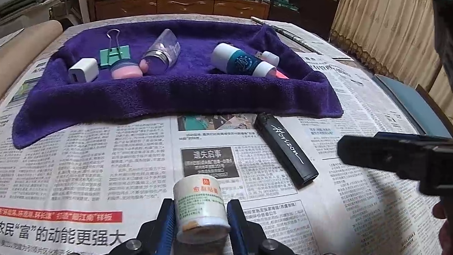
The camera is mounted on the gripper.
Panning a tight window horizontally from the white charger toward the teal-and-white bottle seen at (240,62): is that a pan to the right or left?
Right
In an unmirrored copy of the camera image, which side of the teal-and-white bottle seen at (240,62) would the white charger appear on: right or left?
Left
If you counted objects on each side of the photo's vertical midline, which side's count, left or right, would leave out the green binder clip?
Right
Would denying that the black lighter is to the right of the green binder clip be a mistake?
Yes
